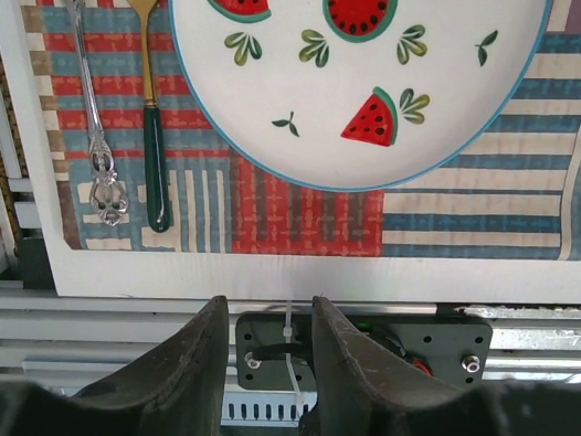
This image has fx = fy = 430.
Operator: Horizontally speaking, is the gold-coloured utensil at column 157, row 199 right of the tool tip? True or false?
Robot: false
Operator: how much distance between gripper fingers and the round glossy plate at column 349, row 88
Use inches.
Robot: 6.7 in
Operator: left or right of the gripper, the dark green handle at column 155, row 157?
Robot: left
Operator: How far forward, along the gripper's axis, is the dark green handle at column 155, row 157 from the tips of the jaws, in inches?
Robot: 5.8 in
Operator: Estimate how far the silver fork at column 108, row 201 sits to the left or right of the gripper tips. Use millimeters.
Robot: 113 mm to the left
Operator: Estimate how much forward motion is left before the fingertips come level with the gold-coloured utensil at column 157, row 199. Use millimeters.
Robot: 133 mm
